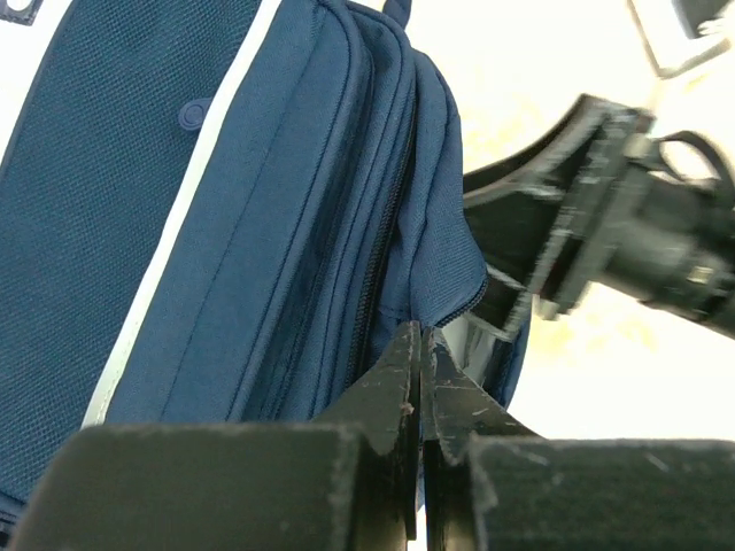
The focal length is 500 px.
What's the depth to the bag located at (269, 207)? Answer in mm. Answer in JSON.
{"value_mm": 178}
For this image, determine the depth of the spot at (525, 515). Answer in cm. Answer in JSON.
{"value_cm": 2.9}
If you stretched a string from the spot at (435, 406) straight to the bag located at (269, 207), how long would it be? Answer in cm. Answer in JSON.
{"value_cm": 11.4}
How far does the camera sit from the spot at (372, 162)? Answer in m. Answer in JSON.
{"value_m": 0.180}
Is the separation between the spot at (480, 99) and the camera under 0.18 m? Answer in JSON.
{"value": false}
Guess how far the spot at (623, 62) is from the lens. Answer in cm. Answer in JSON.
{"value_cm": 41.4}
